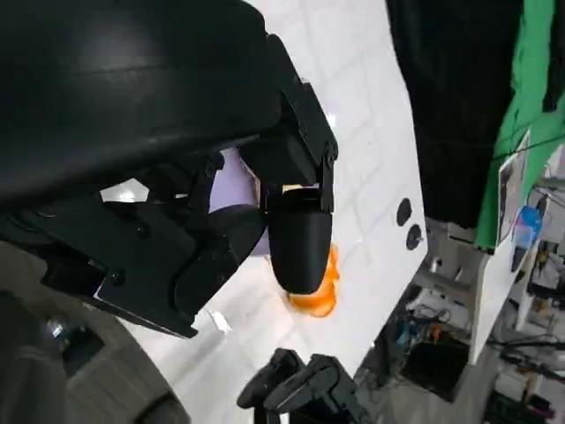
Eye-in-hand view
How far is the surface at (261, 259) from me, looking through this camera? Report lengths in cm. Leave out the unit.
Answer: 41.7
How far is the surface at (244, 321) from me, looking through this camera? Report lengths in cm. Leave out the unit.
Answer: 41.7
How far is the surface at (147, 394) from me, looking through this camera? Report lengths in cm. Leave out the unit.
Answer: 126.9
How far is the surface at (89, 323) from me, looking through this camera? Report lengths in cm. Leave out the unit.
Answer: 106.9
How far is the surface at (89, 408) from me, looking through this camera? Report lengths in cm. Leave out the unit.
Answer: 112.7
How far is the surface at (369, 270) from me, looking through this camera? Report lengths in cm. Leave out the unit.
Answer: 62.4
